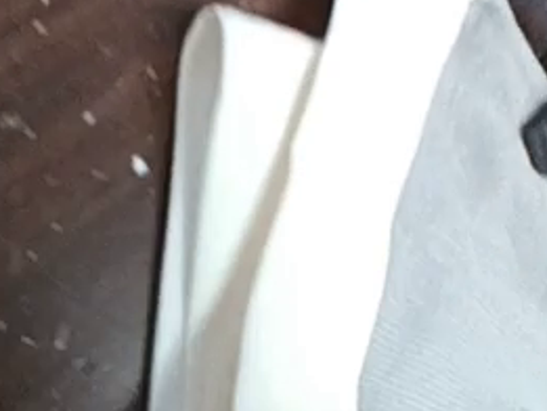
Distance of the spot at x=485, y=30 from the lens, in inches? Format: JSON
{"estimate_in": 7.0}

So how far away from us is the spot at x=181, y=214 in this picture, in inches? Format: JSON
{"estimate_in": 5.6}

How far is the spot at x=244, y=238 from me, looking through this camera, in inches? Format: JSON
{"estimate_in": 5.5}

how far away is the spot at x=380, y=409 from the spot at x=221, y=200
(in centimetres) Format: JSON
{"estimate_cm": 6.1}

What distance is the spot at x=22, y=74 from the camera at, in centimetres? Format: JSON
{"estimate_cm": 13.3}

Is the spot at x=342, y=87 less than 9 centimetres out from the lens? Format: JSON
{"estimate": false}

